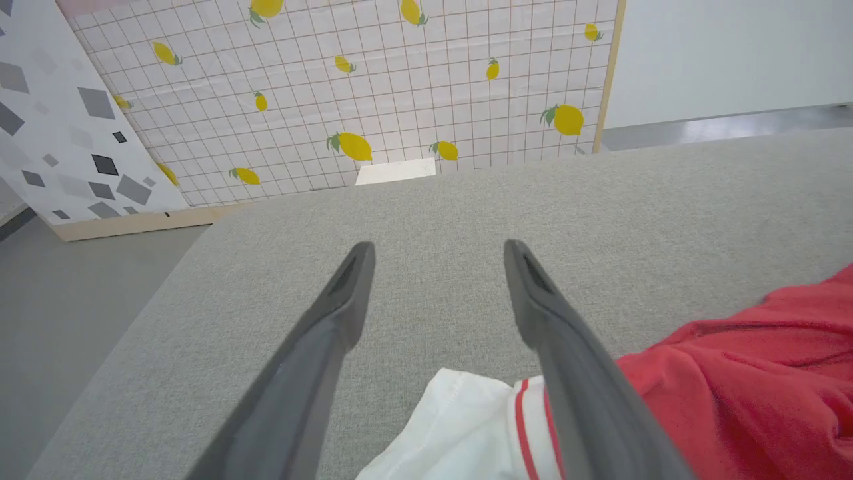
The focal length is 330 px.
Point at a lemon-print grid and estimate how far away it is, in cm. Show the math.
Location: (374, 100)
Edges: (130, 103), (604, 103)
Span in the image = 604 - 130 = 474 px
Actual span ≈ 123.8 cm
Depth = focal length × actual span / span in the image = 330 × 123.8 / 474 = 86.2 cm
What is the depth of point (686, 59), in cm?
95.2
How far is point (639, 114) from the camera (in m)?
1.059
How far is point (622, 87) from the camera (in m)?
1.005
